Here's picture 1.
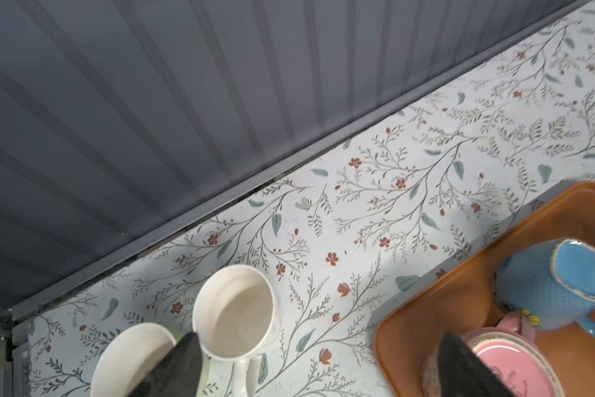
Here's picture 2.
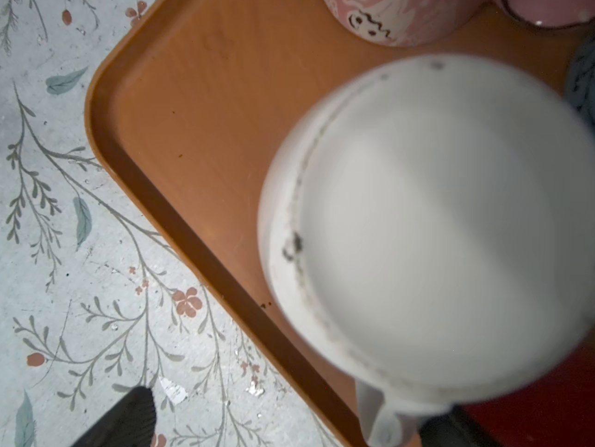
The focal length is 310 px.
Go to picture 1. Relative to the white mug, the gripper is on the right.
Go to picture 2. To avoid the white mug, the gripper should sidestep left.
